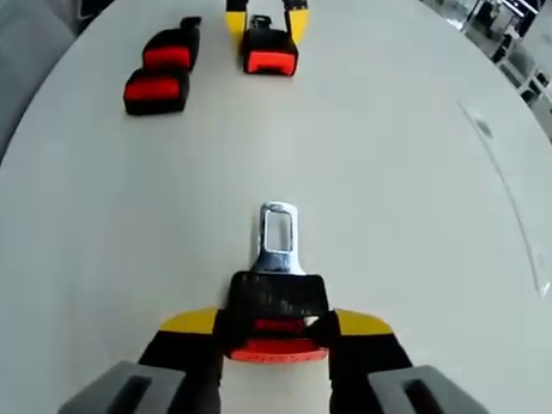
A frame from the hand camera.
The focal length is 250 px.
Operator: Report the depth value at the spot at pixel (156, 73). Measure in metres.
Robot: Approx. 0.16 metres.
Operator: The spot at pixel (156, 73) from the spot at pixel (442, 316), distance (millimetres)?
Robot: Approx. 281 millimetres.
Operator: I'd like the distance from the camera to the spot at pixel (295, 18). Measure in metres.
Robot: Approx. 0.20 metres.
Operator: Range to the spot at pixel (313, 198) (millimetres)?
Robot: Approx. 166 millimetres.
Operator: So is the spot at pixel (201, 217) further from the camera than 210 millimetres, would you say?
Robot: No.
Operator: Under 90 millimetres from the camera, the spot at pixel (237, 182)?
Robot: No.
